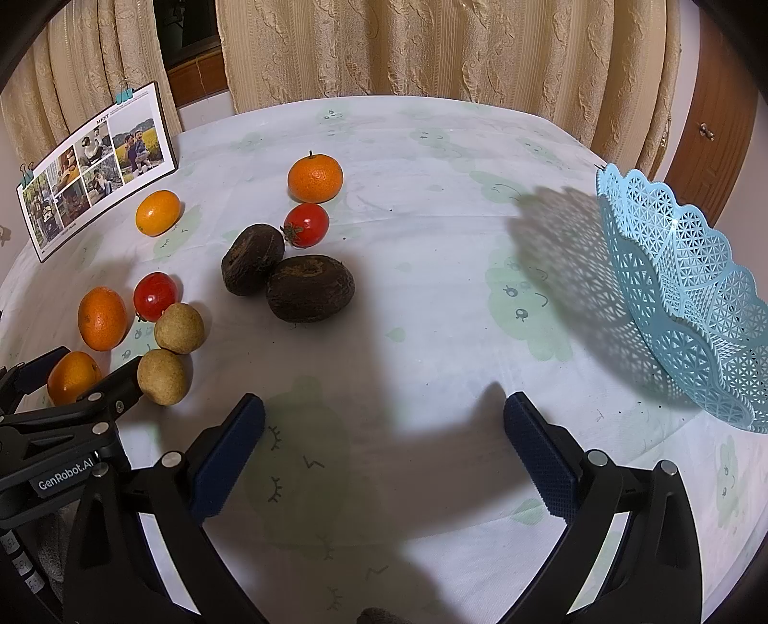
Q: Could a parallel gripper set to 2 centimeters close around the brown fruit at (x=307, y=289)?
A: no
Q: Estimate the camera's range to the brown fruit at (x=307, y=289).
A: 12.3 centimeters
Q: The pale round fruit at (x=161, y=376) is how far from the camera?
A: 10.0 centimeters
